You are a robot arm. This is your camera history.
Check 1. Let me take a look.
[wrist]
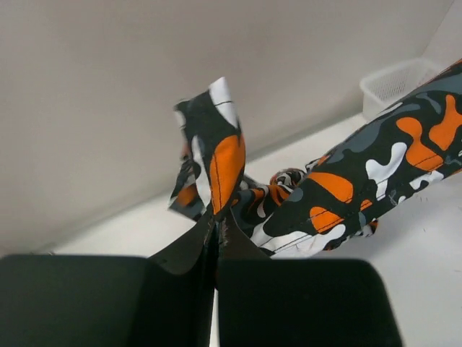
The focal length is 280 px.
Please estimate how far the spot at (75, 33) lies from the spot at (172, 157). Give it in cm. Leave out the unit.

30.4

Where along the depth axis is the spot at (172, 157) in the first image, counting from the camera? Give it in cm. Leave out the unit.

60.6

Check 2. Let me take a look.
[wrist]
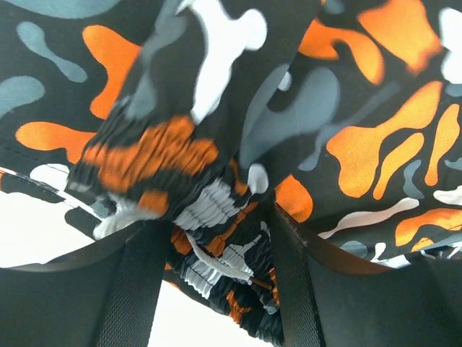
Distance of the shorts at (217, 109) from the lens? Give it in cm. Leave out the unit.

10.4

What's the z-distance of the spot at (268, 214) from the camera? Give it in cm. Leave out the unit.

13.6

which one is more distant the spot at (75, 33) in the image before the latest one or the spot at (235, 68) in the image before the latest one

spot at (235, 68) in the image before the latest one

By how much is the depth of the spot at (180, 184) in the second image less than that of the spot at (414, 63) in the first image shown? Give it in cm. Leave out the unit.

70.6

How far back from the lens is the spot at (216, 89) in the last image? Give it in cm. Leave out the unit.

10.1

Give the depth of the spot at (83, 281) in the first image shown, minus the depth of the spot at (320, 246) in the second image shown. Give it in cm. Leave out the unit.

-5.7

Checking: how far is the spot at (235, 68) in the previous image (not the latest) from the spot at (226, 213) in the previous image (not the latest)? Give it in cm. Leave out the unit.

43.7

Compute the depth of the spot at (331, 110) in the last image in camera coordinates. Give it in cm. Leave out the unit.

12.8

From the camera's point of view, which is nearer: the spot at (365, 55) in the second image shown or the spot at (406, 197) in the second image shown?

spot at (365, 55) in the second image shown

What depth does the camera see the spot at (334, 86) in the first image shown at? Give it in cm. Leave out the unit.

70.9

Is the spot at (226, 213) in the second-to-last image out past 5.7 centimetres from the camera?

Yes

